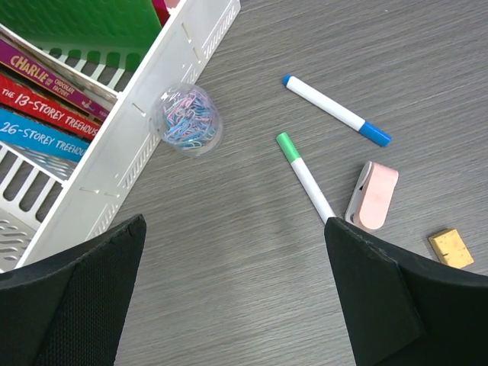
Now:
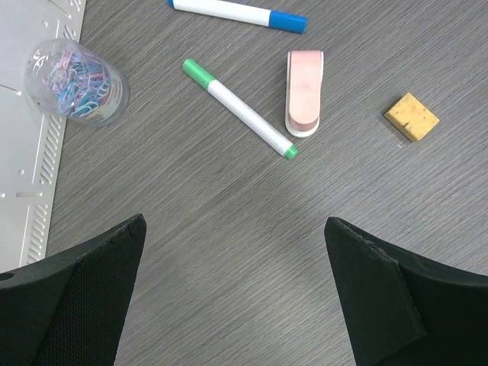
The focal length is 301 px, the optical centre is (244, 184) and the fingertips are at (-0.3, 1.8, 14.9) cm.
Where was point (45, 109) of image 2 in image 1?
[153, 130]
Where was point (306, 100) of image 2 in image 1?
[375, 210]
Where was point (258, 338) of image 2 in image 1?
out of view
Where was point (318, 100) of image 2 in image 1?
[385, 213]
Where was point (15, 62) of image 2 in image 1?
[152, 92]
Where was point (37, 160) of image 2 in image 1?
[129, 168]
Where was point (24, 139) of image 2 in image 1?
[130, 150]
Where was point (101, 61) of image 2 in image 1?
[214, 109]
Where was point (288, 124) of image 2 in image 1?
[349, 217]
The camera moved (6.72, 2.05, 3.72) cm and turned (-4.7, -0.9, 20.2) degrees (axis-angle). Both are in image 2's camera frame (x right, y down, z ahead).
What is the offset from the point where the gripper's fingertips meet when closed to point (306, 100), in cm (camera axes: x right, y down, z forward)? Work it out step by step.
Match in image 1: (375, 210)
Lens distortion: small
Corrected for the turn = (375, 210) rotated by (4.7, 0.9, -20.2) degrees = (378, 138)
Shift in x = 378 - 306 = 72 px
Pixels from centre = 378 - 244 = 134 px
Depth = (focal length * move right - pixels from centre * move ahead) / shift = (301 * 6.72 - 134 * 3.72) / 72 = (2022.72 - 498.48) / 72 = 1524.24 / 72 = 21.2 cm
Right of the camera = (x - centre x) * depth / focal length = (306 - 244) * 21.2 / 301 = 4.4 cm
Down from the camera = (y - centre y) * depth / focal length = (100 - 184) * 21.2 / 301 = -5.9 cm
Offset = (right, down, depth) - fingertips = (4.4, -5.9, 21.2) - (-0.3, 1.8, 14.9) = (4.7, -7.7, 6.3) cm
Would the fingertips close on that exact spot? no
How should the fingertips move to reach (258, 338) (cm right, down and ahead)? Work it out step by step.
Match in image 1: out of view, so can't triangulate
Depth by eye ~ 25.3 cm
Right of the camera ~ 1.1 cm
Down from the camera ~ 13.1 cm
Offset = (right, down, depth) - fingertips = (1.1, 13.1, 25.3) - (-0.3, 1.8, 14.9) = (1.4, 11.3, 10.4) cm
Would the fingertips close on that exact spot? no
